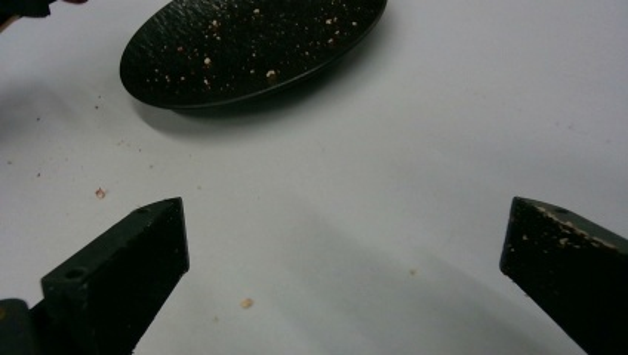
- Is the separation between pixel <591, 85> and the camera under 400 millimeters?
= Yes.
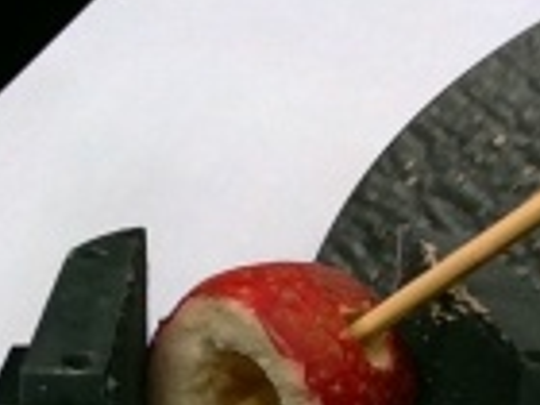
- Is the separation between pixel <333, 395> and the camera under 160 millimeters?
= Yes.
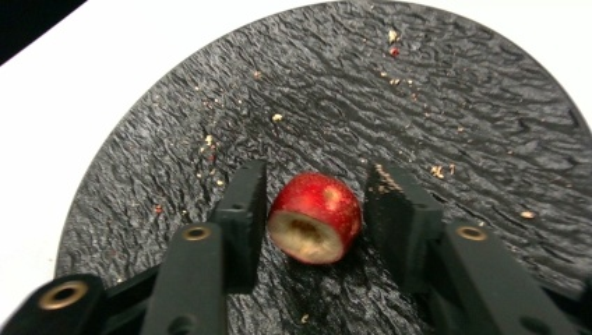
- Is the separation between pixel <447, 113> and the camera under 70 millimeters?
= No.
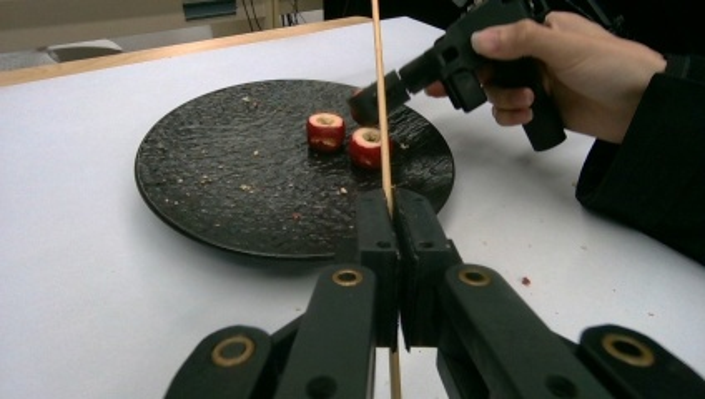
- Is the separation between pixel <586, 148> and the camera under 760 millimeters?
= Yes.
